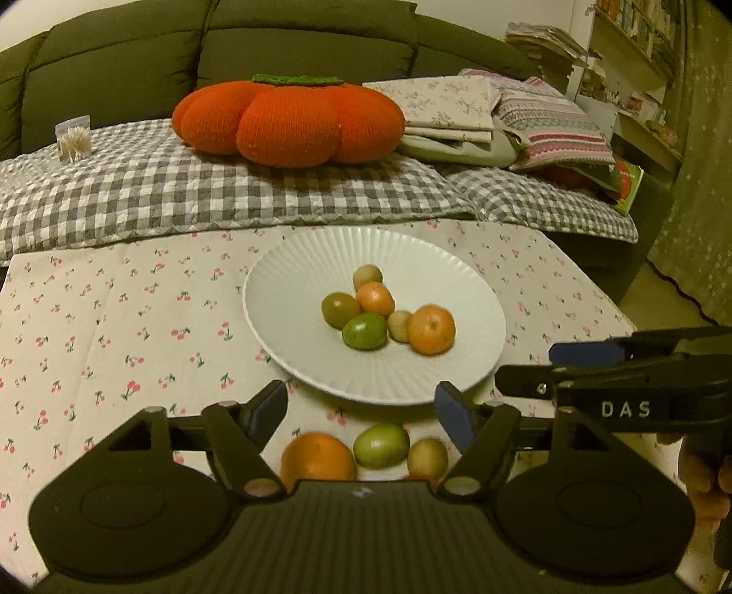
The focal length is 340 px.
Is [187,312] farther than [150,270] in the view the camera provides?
No

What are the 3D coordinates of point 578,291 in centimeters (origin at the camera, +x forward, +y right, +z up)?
(39.3, 29.3, 2.1)

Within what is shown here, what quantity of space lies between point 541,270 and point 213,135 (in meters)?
0.466

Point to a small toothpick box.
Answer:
[73, 140]

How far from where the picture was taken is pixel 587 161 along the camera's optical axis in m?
0.576

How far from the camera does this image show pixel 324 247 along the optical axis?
32.8 centimetres

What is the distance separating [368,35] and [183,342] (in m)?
0.908

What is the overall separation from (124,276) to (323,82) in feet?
1.242

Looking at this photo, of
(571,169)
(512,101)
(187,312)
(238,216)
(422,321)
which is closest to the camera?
(422,321)

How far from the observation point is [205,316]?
27.2cm

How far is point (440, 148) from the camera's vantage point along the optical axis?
59.2 cm

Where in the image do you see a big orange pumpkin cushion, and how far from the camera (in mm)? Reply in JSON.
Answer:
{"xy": [288, 119], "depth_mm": 354}

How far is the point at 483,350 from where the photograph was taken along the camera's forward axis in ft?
0.795

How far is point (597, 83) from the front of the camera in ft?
3.626

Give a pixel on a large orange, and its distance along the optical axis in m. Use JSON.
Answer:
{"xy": [431, 330], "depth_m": 0.241}

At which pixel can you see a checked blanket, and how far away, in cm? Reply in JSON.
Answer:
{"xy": [183, 197], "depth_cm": 35.4}

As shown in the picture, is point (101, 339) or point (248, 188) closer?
point (101, 339)

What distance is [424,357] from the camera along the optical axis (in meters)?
0.253

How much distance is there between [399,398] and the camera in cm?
19.3

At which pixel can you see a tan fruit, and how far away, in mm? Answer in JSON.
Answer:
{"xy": [428, 457], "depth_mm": 187}

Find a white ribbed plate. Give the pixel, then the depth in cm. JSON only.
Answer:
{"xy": [284, 274], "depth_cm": 28.7}

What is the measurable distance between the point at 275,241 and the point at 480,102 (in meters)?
0.538

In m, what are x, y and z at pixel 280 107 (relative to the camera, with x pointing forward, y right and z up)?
(0.354, -0.098, 0.241)
